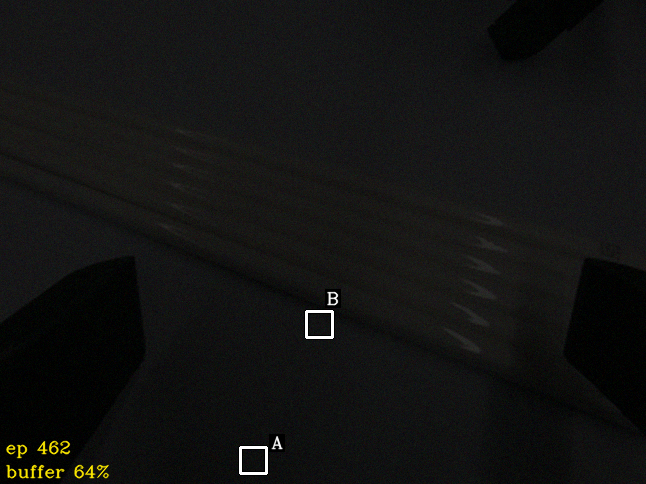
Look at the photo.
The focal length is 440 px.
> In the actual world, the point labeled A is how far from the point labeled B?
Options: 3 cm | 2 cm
3 cm
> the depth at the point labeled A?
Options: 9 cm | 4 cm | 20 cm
9 cm
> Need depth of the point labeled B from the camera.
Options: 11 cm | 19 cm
11 cm
